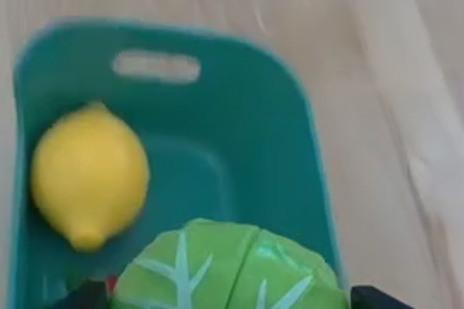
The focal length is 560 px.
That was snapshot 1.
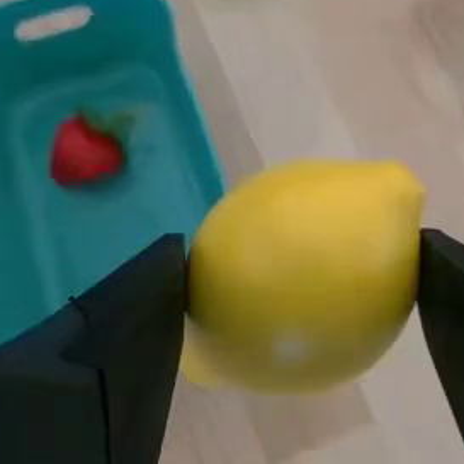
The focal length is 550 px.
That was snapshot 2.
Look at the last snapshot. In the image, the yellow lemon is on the right.
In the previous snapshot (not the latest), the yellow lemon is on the left.
